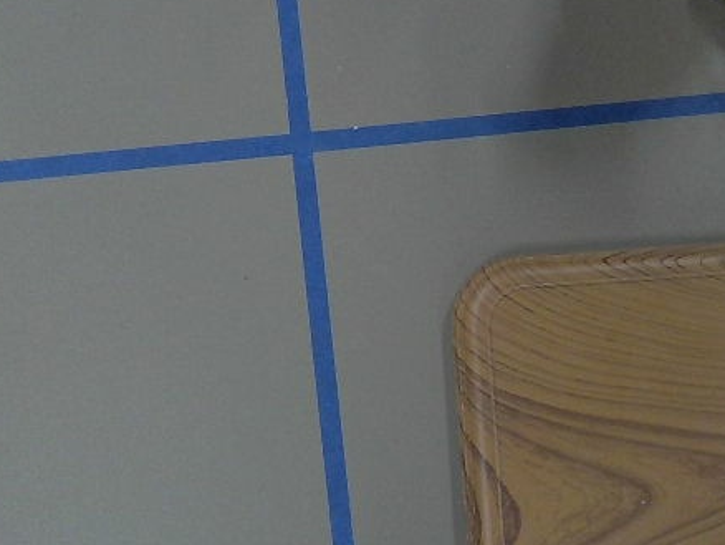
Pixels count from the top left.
camera-to-pixel column 715, row 443 distance:
37.1 centimeters
est. distance pixel column 341, row 401 to pixel column 25, row 55:
22.3 centimeters
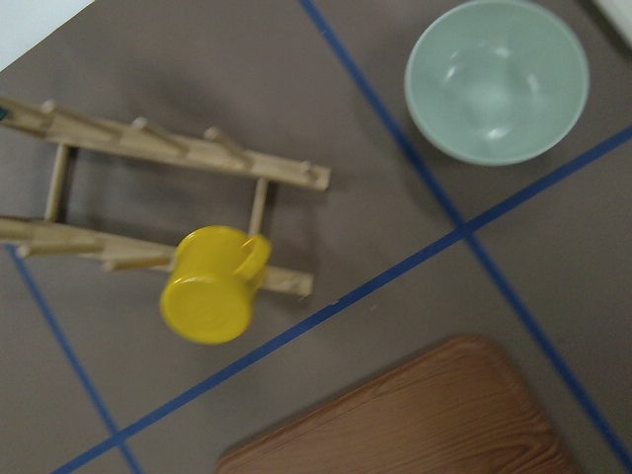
camera-to-pixel column 500, row 65 distance:
39.3 centimeters
est. distance pixel column 90, row 370 to pixel column 605, row 125:
54.1 centimeters
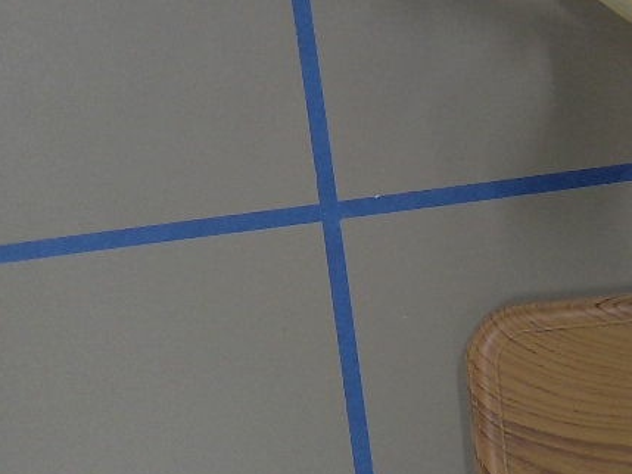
camera-to-pixel column 67, row 401 distance:
38.3 centimeters
est. distance pixel column 296, row 130 to pixel column 584, row 72:
16.5 centimeters
